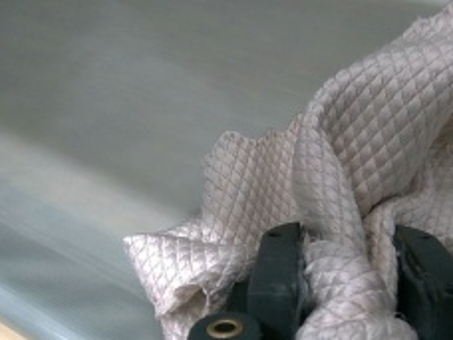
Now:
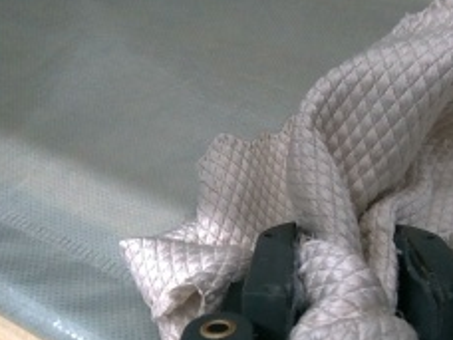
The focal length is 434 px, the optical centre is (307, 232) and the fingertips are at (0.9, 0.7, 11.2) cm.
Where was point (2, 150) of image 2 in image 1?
[27, 157]
